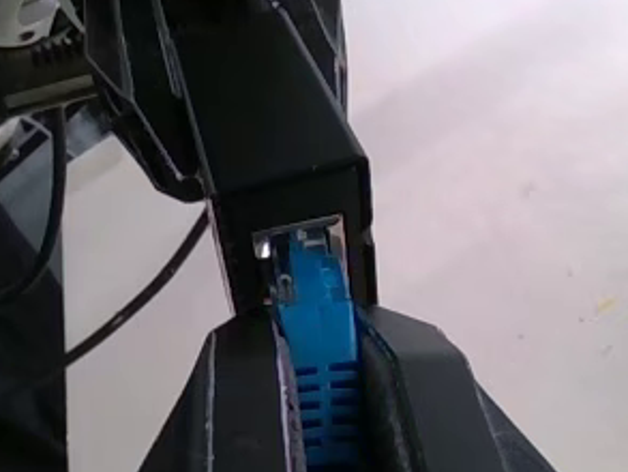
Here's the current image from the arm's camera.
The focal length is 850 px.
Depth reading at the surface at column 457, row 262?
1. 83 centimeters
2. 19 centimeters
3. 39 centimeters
3.
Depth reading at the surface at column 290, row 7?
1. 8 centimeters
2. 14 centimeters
2.
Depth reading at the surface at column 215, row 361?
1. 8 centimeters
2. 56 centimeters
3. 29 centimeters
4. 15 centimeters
1.
